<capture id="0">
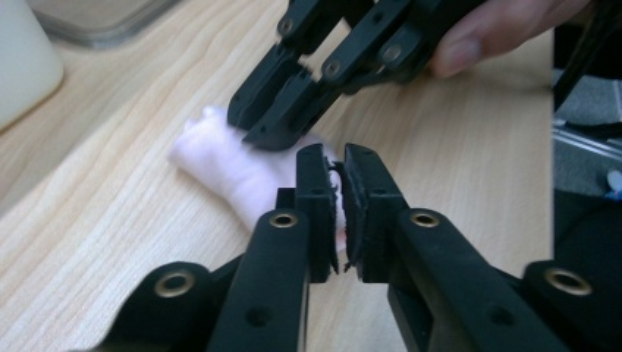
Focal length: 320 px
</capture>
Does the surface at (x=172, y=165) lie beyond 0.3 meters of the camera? No.
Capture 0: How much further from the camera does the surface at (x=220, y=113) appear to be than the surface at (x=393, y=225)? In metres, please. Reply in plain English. Along the optical axis, the surface at (x=220, y=113) is offset behind the surface at (x=393, y=225) by 0.070 meters.
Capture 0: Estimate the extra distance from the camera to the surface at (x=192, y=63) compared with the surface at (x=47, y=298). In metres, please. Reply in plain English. The depth offset of the surface at (x=192, y=63) relative to the surface at (x=47, y=298) is 0.085 meters.
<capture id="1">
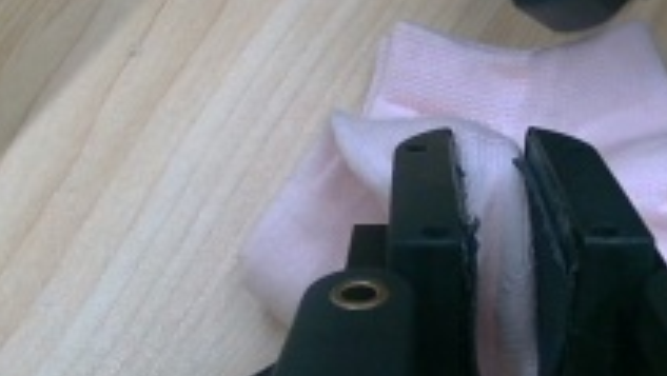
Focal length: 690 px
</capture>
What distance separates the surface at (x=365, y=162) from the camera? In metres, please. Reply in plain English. The estimated depth of the surface at (x=365, y=162) from the camera is 0.116 meters.
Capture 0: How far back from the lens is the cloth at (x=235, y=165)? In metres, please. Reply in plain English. Relative to the camera, the cloth at (x=235, y=165) sits at a depth of 0.138 meters.
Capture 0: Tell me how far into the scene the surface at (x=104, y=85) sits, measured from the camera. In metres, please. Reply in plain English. The camera depth at the surface at (x=104, y=85) is 0.196 meters.
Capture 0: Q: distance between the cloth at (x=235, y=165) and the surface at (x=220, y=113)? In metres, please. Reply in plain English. Between the cloth at (x=235, y=165) and the surface at (x=220, y=113), the distance is 0.028 meters.
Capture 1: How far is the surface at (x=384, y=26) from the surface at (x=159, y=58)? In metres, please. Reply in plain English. Measured in 3D, the distance from the surface at (x=384, y=26) to the surface at (x=159, y=58) is 0.058 meters.
